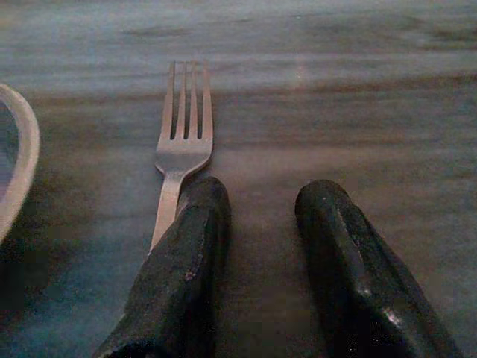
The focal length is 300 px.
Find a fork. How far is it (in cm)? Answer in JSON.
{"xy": [182, 152], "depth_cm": 12.1}
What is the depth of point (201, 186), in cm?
10.5
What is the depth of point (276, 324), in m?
0.082
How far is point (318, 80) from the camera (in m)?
0.161
